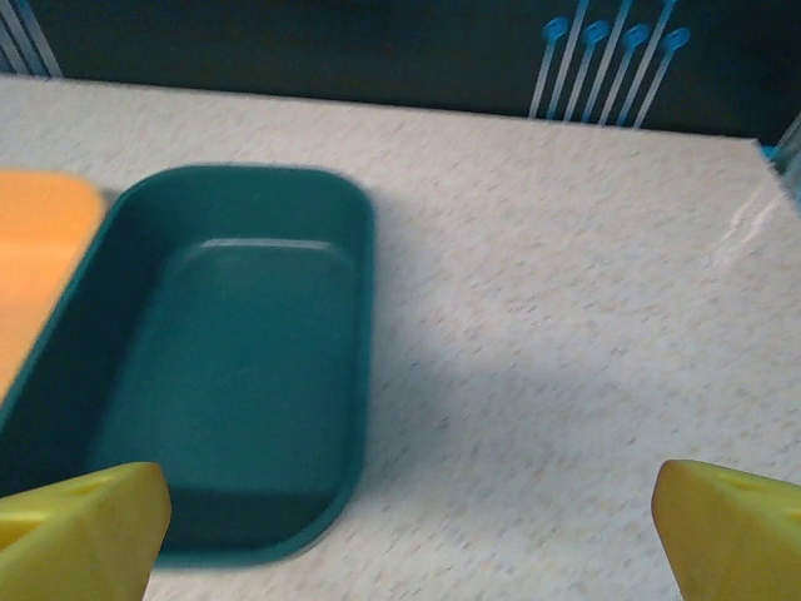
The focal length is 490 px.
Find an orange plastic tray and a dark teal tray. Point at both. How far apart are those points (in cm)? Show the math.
Orange plastic tray: pixel (51, 212), depth ~ 33.2 cm
Dark teal tray: pixel (202, 349), depth ~ 31.2 cm
Gap in the image plane ~ 14.5 cm
Depth gap = 33.2 - 31.2 = 2.0 cm
Distance = sqrt(gap in the image plane**2 + depth gap**2) = sqrt(14.5**2 + 2.0**2) = 14.6 cm
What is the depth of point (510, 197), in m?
0.42
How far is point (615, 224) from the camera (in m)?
0.41
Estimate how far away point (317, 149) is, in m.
0.45
